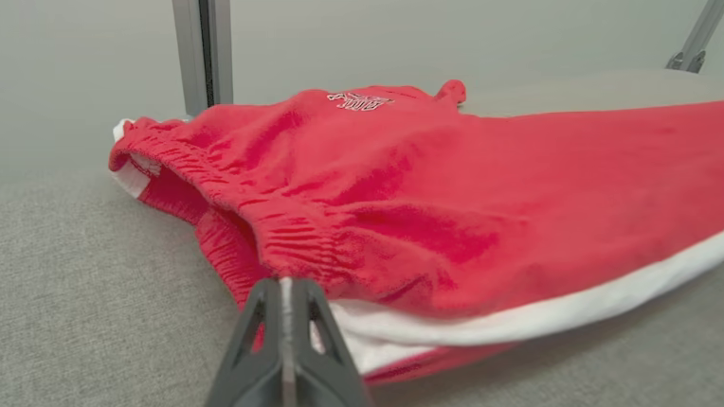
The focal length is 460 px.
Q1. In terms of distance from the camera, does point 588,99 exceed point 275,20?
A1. No

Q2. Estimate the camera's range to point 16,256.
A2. 19.2cm

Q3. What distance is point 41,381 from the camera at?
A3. 13.9cm

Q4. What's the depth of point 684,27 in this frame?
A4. 103.4cm

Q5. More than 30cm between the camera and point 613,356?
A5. No

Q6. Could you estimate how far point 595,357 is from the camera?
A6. 18.4cm

